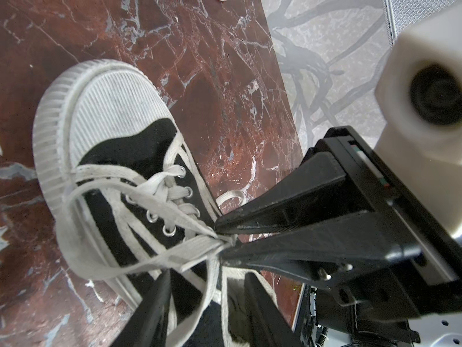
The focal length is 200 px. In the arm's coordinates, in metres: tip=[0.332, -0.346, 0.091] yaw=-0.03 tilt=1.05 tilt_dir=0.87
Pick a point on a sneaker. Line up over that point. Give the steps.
Sneaker: pixel (132, 204)
Going straight down, the gripper lands at: (176, 278)
Gap right in the picture ≈ -0.021 m
Gap up in the picture ≈ 0.038 m
Picture right, in the arm's axes = (cos(yaw), sin(yaw)) = (cos(-0.03), sin(-0.03)) = (1.000, -0.030)
Picture up, in the arm's axes = (-sin(yaw), cos(yaw)) = (0.030, 1.000)
Move = gap right × picture right + gap up × picture up = -0.021 × (1.000, -0.030) + 0.038 × (0.030, 1.000) = (-0.020, 0.039) m
Goal = tip + move = (0.332, -0.346) + (-0.020, 0.039) = (0.312, -0.307) m
Length of the move = √((-0.020)² + 0.039²) = 0.044 m
Lined up to begin with (within 0.02 m)? 0.044 ≥ 0.02, so no
